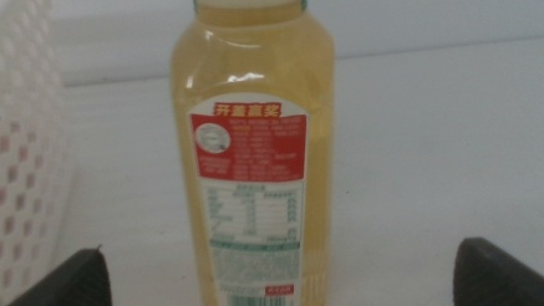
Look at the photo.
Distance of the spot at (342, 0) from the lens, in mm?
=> about 457 mm
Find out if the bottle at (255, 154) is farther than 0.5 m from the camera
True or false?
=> false
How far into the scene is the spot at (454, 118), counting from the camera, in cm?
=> about 41.5 cm
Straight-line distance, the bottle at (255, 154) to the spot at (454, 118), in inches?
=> about 10.2 in
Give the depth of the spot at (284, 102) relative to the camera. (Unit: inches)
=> about 7.4 in
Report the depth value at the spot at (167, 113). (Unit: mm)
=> about 436 mm
